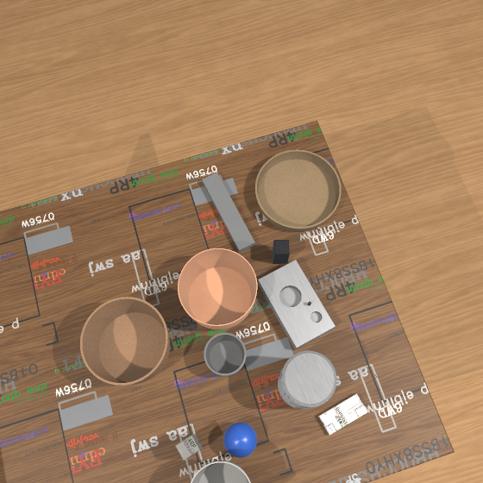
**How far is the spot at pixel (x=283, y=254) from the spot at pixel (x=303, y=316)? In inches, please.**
4.0 inches

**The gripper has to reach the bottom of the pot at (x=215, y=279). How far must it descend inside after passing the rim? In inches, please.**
2.9 inches

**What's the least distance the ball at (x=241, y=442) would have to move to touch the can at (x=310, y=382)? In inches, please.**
2.4 inches

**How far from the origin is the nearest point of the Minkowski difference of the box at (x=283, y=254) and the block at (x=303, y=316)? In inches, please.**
0.2 inches

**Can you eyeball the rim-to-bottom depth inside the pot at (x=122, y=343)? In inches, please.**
2.7 inches

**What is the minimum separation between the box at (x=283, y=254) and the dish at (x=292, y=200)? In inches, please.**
1.2 inches

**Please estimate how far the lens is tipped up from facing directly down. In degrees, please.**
19°

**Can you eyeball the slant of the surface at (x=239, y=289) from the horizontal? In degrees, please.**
0°

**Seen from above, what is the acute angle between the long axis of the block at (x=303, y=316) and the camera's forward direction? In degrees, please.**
27°

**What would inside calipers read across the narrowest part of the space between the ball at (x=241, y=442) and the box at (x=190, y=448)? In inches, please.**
1.3 inches

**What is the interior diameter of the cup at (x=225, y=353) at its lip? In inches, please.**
2.2 inches

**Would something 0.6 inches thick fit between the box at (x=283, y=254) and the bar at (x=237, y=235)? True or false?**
true

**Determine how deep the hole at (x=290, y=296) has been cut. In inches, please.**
0.5 inches

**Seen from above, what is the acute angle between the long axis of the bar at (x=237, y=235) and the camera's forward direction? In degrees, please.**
25°

